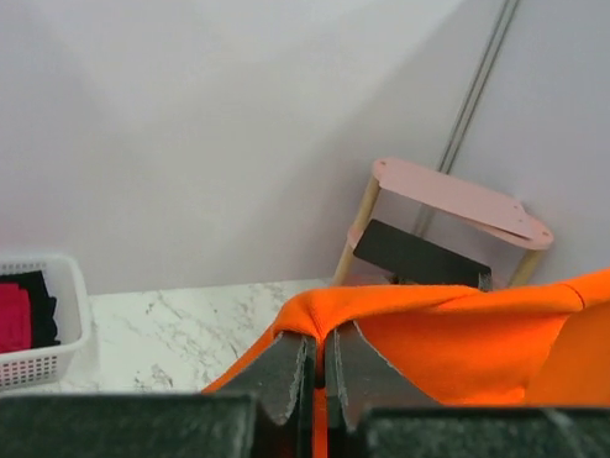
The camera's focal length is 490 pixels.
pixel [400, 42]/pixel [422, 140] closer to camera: pixel [400, 42]
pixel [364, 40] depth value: 964 mm
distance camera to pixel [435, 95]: 1116 mm
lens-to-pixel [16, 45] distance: 726 mm
